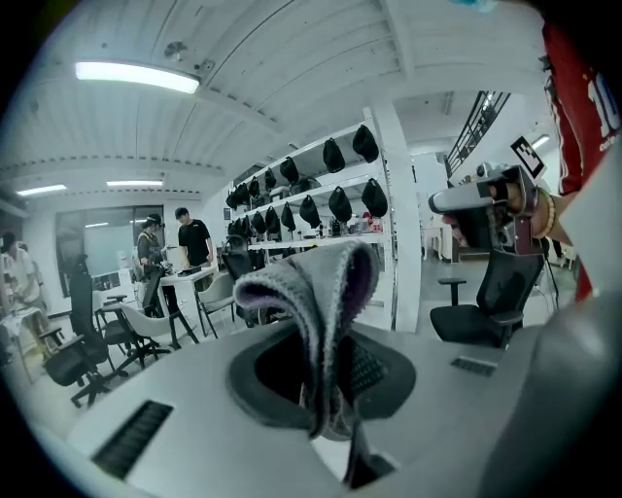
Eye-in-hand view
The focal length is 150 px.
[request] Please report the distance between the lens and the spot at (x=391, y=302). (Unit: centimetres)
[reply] 93.6 centimetres.
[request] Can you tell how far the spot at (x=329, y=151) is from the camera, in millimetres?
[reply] 966 millimetres.
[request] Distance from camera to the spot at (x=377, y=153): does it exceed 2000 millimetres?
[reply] No.
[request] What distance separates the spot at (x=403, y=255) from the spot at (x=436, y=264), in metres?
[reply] 2.494 metres.
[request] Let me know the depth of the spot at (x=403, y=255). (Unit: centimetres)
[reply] 126.6 centimetres.
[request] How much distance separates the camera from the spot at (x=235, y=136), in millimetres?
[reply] 1970 millimetres.
